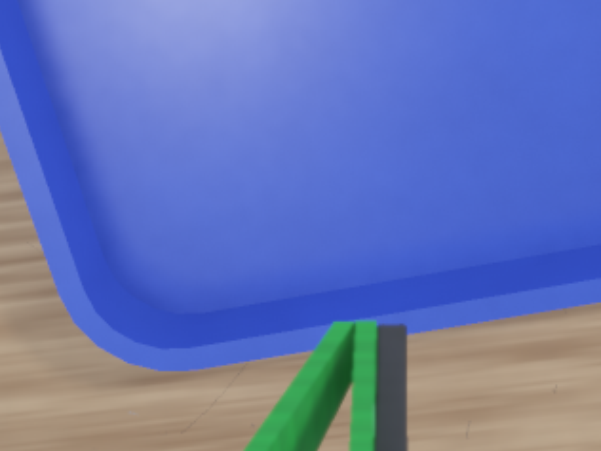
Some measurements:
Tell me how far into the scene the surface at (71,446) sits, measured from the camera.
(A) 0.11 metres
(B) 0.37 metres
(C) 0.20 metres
(B)
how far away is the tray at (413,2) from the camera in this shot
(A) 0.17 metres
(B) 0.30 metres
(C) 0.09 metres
(B)
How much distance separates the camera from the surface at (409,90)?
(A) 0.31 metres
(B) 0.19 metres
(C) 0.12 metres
(A)
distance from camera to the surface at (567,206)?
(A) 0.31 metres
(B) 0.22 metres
(A)
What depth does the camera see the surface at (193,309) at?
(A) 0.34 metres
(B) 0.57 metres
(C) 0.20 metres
(A)
